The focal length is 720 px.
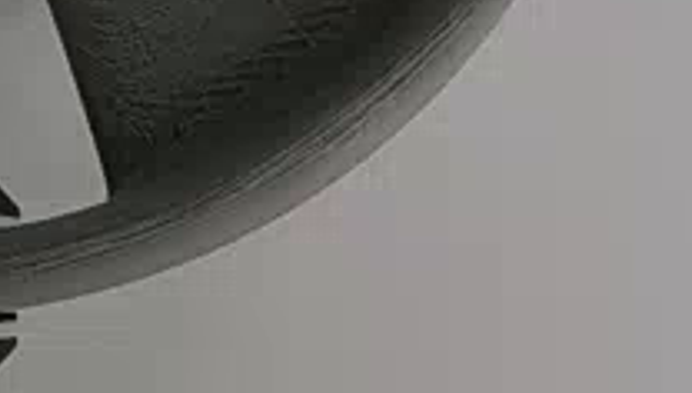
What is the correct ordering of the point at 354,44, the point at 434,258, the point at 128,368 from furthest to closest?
the point at 434,258, the point at 128,368, the point at 354,44

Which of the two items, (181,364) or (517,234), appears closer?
(181,364)

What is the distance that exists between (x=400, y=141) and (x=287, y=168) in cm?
21.4

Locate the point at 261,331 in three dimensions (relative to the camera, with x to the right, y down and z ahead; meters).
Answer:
(-0.038, 0.059, 0.310)

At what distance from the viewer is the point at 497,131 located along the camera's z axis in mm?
339

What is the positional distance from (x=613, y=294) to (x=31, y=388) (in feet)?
0.873

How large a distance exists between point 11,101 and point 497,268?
0.741 ft

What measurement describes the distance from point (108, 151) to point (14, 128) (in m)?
0.191

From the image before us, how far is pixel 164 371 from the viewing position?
0.987 ft

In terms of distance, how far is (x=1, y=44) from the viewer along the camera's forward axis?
307 mm

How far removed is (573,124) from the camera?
1.137 feet

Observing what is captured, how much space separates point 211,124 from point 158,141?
0.011 m

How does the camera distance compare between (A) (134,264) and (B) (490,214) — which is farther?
(B) (490,214)

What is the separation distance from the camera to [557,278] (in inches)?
13.27

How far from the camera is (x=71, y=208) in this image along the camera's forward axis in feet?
0.990

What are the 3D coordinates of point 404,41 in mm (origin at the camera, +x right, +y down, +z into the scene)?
(10, -27, 130)

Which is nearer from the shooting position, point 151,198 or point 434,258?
point 151,198

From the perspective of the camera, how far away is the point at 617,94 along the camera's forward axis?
352 millimetres

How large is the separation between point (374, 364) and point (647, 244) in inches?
5.61

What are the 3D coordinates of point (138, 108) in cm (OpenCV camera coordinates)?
(-4.1, -1.7, 14.0)

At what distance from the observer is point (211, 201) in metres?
0.118

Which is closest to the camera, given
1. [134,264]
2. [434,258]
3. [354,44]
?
[134,264]

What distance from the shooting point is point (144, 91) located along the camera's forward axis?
0.461 feet
